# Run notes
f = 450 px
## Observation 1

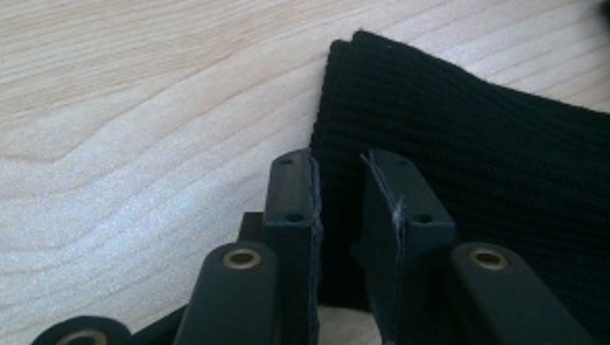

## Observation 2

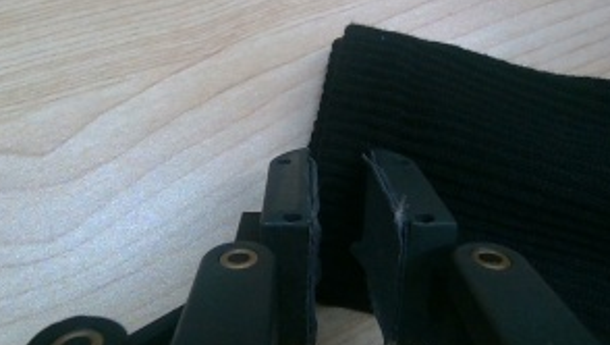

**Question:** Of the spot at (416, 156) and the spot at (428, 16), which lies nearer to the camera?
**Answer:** The spot at (416, 156)

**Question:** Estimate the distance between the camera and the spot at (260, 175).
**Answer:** 4.9 in

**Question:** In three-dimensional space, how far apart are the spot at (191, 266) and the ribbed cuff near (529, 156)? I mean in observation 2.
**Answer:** 3.8 in

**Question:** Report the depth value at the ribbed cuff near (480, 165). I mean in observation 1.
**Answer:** 4.2 in

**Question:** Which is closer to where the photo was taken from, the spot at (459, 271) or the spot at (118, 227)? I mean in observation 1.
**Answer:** The spot at (459, 271)

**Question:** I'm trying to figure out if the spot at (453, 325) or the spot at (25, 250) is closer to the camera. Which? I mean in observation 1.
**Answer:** The spot at (453, 325)

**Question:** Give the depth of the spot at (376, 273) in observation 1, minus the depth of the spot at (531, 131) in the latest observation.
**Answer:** -1.8 in

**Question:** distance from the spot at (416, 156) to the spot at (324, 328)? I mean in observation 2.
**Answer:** 1.8 in

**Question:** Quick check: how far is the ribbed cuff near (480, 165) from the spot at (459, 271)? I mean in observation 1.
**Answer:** 1.8 in

